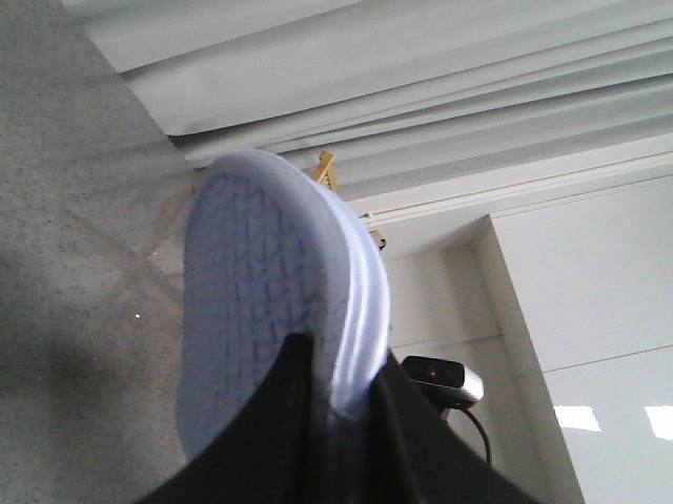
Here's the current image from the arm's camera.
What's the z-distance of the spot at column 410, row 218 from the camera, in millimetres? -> Around 1466 millimetres
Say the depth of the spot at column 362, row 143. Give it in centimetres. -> Around 109 centimetres
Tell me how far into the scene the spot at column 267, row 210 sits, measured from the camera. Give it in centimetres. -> Around 15 centimetres
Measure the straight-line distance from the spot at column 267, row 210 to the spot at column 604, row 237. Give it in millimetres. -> Around 1505 millimetres
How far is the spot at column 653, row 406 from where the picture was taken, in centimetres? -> Around 132 centimetres
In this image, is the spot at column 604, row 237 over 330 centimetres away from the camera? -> No
